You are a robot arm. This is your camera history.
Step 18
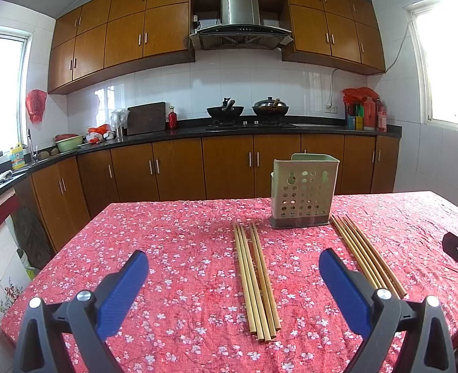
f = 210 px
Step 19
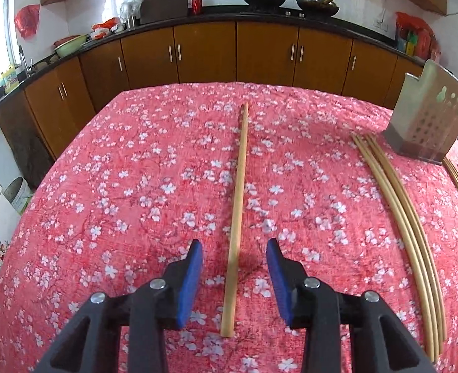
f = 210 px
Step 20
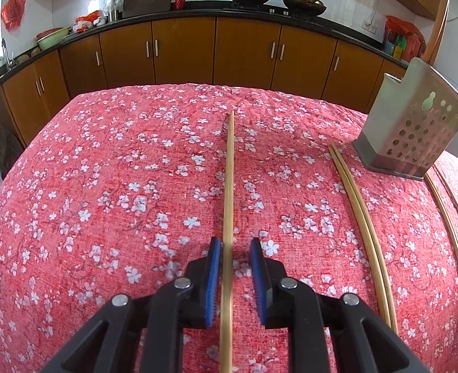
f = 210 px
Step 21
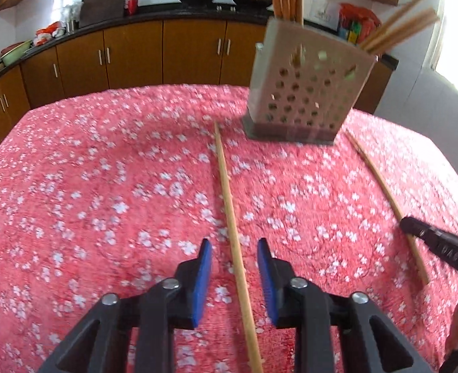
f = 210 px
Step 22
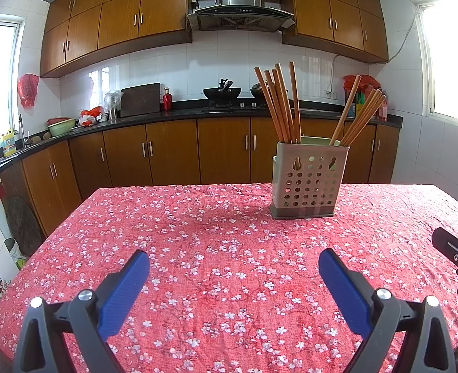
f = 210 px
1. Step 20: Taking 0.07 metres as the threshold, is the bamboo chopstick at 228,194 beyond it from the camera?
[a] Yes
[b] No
[a]
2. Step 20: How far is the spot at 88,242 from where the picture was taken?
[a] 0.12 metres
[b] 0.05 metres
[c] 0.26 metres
[a]
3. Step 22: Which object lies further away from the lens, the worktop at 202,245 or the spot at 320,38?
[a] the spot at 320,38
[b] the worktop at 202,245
[a]
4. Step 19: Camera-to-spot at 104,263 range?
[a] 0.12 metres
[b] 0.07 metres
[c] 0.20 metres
[a]
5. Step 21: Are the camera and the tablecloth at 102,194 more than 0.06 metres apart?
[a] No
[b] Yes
[b]
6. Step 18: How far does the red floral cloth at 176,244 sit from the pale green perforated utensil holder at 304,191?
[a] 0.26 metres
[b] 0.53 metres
[a]
